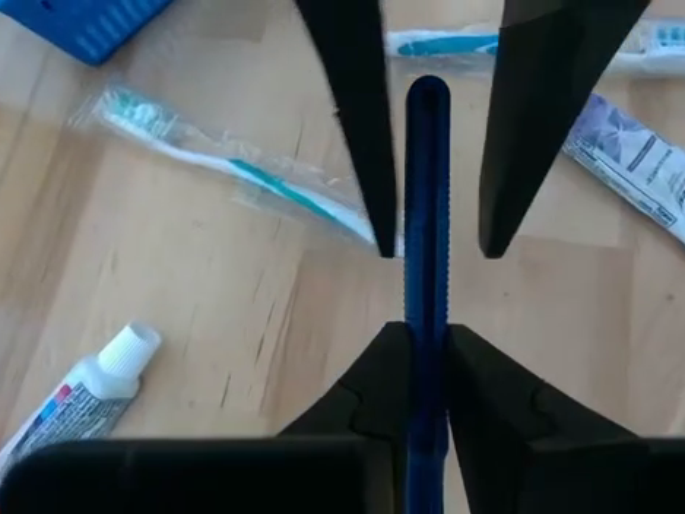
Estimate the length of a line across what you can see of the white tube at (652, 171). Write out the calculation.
Actual span ≈ 3.0 cm
Opposite edges: (631, 200), (672, 145)
Span in the image = sqrt((672 - 631)^2 + (200 - 145)^2) = 69 px
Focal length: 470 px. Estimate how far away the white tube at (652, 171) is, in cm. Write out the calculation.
Depth = focal length * actual span / span in the image = 470 * 3.0 / 69 = 20.4 cm
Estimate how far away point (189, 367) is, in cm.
20.2
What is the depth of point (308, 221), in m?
0.21
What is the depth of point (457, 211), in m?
0.21
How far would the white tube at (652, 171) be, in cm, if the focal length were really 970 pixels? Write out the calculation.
Depth = focal length * actual span / span in the image = 970 * 3.0 / 69 = 42.2 cm
